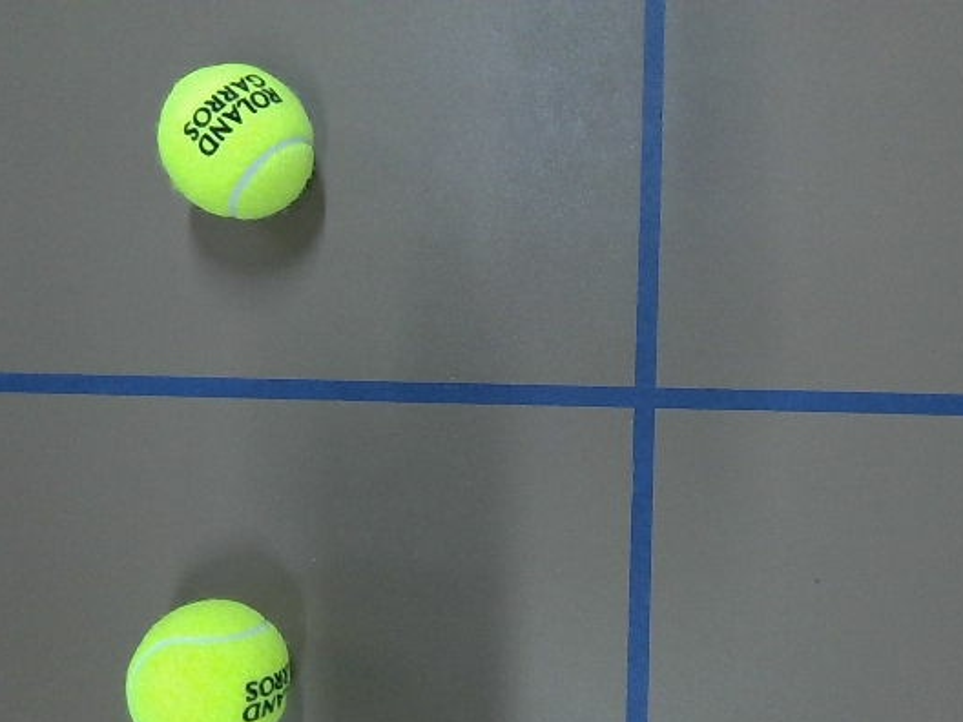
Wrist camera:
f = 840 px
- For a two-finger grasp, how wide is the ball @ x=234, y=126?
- 7 centimeters
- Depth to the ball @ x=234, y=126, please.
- 36 centimeters
